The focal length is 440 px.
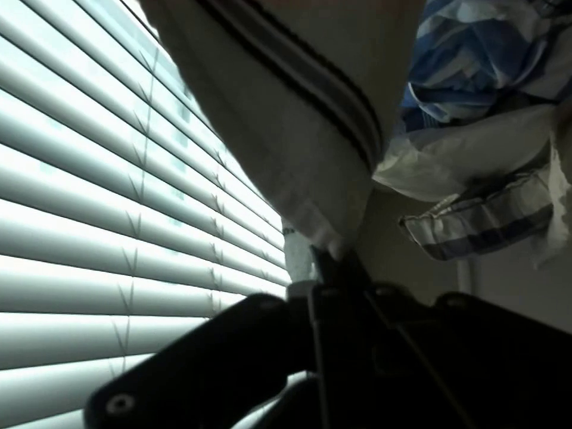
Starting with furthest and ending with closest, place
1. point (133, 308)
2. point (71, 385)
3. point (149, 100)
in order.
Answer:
point (149, 100) → point (133, 308) → point (71, 385)

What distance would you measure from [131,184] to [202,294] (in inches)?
8.87

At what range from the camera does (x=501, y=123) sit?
96.7 cm

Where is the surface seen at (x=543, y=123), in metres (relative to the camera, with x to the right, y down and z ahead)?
(0.527, -0.187, 0.942)

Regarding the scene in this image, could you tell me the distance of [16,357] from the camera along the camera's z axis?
36.7cm

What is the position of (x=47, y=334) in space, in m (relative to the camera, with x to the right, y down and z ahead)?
(-0.226, 0.114, 0.399)

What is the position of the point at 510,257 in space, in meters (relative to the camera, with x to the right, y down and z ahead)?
(0.740, 0.144, 1.508)

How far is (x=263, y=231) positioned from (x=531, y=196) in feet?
2.085

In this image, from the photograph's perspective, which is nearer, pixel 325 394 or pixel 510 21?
pixel 325 394

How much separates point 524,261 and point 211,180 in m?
1.185

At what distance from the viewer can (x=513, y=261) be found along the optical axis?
1.501 meters

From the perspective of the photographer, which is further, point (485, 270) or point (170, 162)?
point (485, 270)

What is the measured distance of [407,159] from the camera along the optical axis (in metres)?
1.057

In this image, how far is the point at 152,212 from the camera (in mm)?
565

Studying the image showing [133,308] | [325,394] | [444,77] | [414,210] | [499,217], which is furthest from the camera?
[414,210]

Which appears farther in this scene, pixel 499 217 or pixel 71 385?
pixel 499 217

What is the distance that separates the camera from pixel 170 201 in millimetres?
603

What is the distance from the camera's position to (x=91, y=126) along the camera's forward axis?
469 millimetres

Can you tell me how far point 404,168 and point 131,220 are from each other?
755 mm

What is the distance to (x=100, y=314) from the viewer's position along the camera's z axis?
0.463 m

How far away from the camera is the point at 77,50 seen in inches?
17.94

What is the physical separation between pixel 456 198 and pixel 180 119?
31.96 inches

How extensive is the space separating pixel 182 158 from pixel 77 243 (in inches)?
9.62
